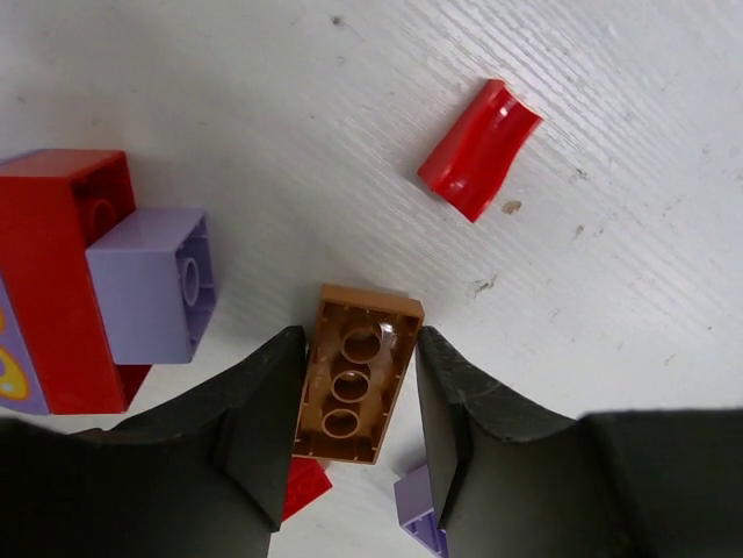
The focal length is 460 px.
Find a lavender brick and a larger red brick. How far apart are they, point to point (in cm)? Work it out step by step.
Lavender brick: at (151, 285), depth ≈ 10.5 cm
Larger red brick: at (58, 279), depth ≈ 10.2 cm
Difference in the image plane ≈ 2.0 cm
Depth difference = 10.5 − 10.2 = 0.3 cm
Straight-line distance = √(difference in the image plane² + depth difference²) = √(2.0² + 0.3²) = 2.0 cm
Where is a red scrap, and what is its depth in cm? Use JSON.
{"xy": [304, 488], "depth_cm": 16.9}
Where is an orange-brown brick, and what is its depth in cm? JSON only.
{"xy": [356, 390], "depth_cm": 15.1}
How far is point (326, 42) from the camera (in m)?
0.114
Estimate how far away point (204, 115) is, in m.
0.119
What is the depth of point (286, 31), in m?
0.112
